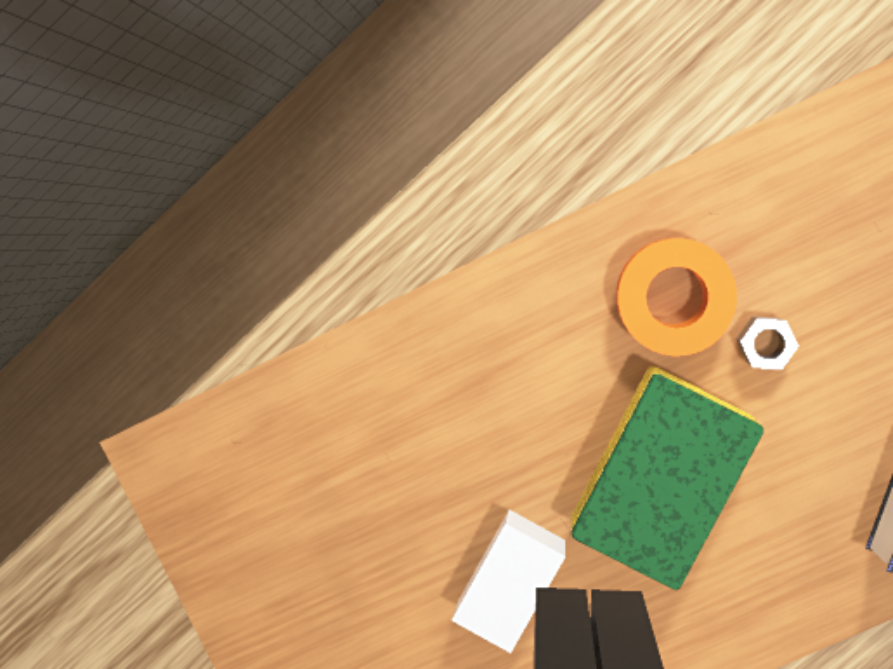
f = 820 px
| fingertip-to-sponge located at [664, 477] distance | 28.8 cm |
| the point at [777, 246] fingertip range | 33.4 cm |
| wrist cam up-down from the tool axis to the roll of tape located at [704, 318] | Up by 2.7 cm |
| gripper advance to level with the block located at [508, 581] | 28.8 cm |
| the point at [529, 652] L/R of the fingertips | Left |
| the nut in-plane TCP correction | Right by 11.9 cm / up by 0.9 cm |
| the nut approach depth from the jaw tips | 29.7 cm |
